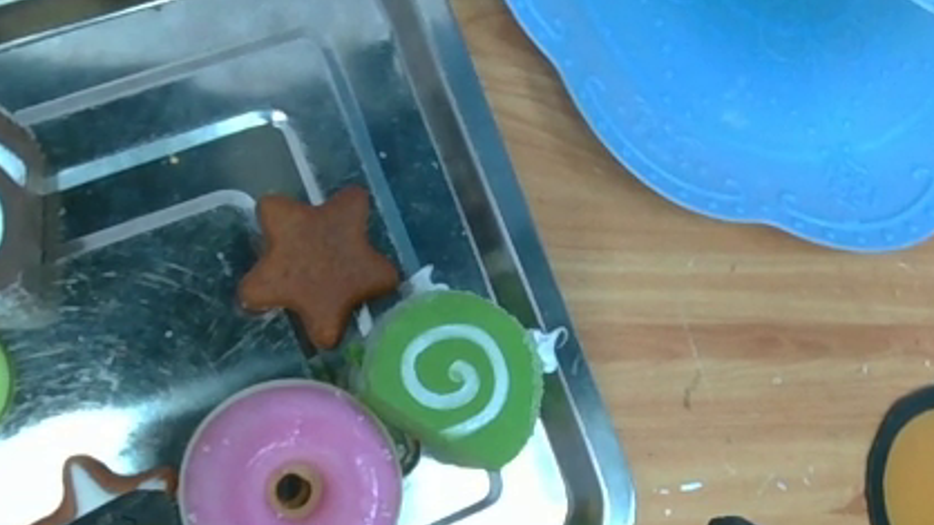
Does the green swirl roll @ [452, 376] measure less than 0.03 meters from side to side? nope
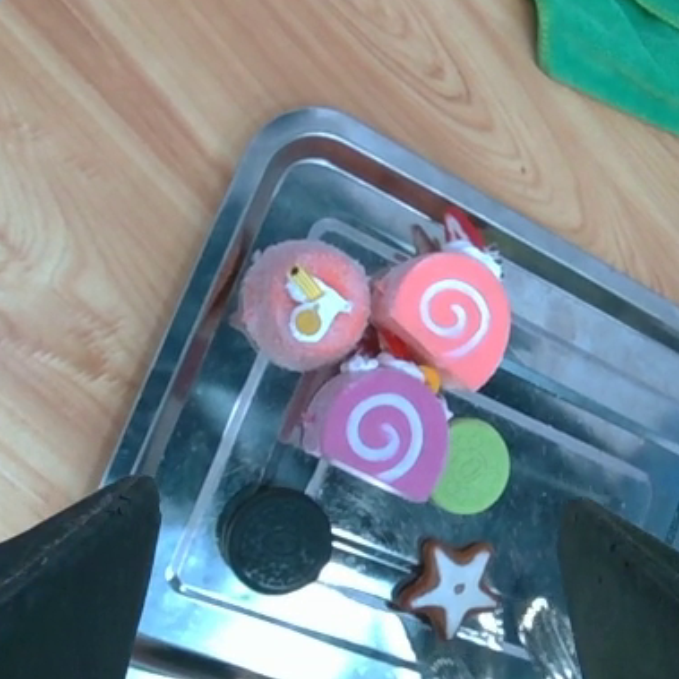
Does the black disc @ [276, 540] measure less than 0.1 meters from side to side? yep
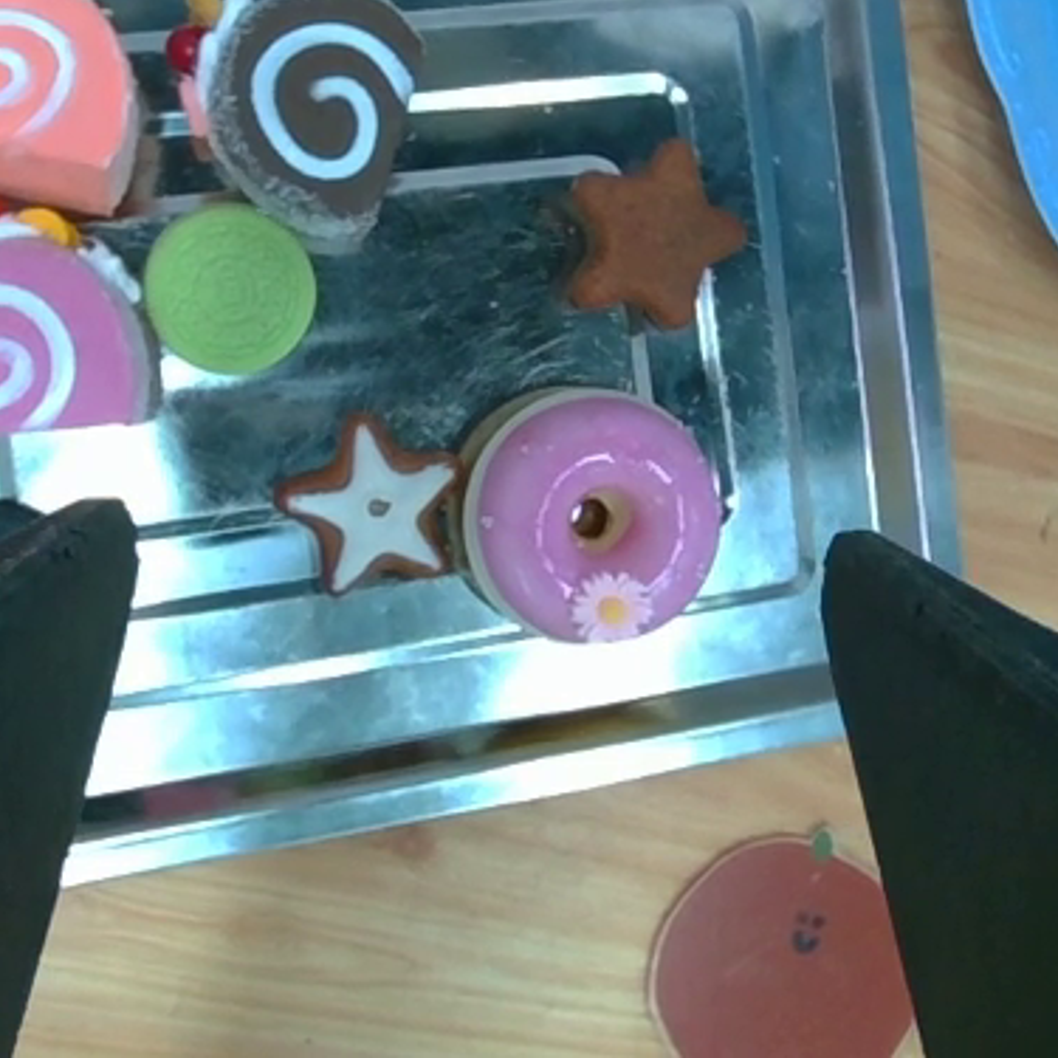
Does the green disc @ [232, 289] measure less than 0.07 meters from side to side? yep
